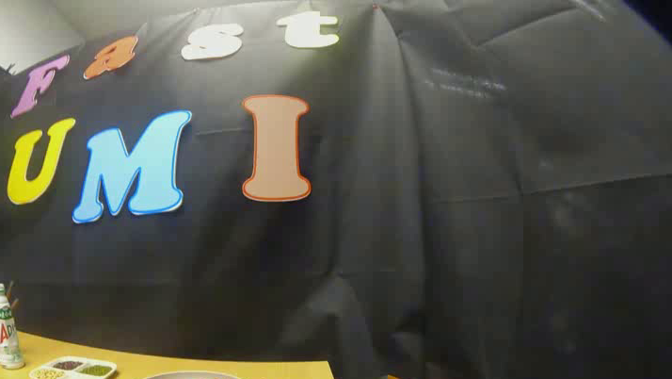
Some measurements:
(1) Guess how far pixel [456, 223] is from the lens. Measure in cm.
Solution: ~64.0 cm.
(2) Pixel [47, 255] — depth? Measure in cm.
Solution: ~54.5 cm.
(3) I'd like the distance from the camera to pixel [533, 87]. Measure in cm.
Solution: ~51.9 cm.
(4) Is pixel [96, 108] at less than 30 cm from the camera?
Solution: No.
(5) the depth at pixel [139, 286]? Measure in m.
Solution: ~0.562 m.
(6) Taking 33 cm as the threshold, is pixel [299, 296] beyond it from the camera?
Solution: Yes.
